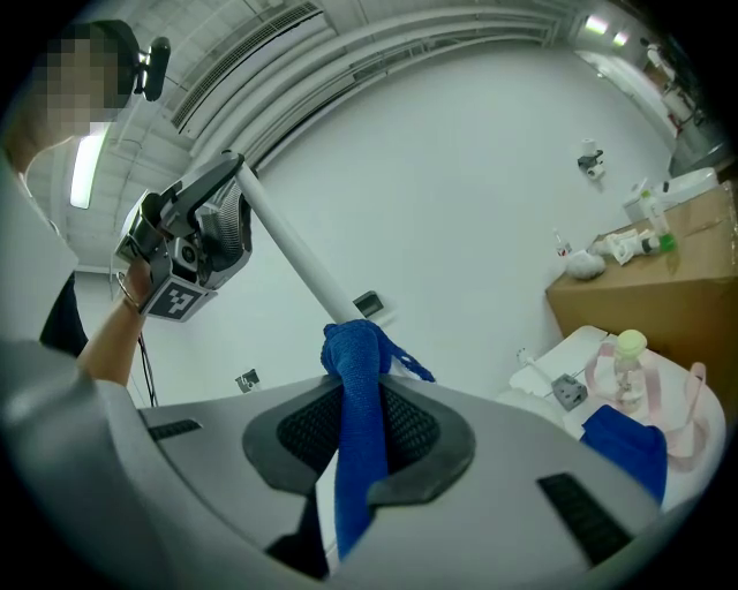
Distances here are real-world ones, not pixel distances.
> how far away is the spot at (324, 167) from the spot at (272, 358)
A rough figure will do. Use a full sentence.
The spot at (272, 358) and the spot at (324, 167) sit about 1427 mm from each other.
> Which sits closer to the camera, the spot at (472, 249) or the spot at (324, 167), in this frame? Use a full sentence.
From the camera's viewpoint, the closer of the spot at (472, 249) and the spot at (324, 167) is the spot at (472, 249).
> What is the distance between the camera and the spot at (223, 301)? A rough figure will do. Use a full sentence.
The camera is separated from the spot at (223, 301) by 1375 mm.
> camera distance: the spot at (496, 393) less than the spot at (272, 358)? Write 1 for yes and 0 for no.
1
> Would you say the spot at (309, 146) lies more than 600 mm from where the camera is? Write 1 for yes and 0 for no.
1
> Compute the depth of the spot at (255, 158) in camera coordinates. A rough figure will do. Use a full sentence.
The estimated depth of the spot at (255, 158) from the camera is 1173 mm.
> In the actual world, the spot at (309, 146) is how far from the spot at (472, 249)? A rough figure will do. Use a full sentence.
From the spot at (309, 146) to the spot at (472, 249) it is 1409 mm.
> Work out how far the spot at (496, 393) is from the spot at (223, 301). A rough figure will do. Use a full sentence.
The actual distance between the spot at (496, 393) and the spot at (223, 301) is close to 2170 mm.
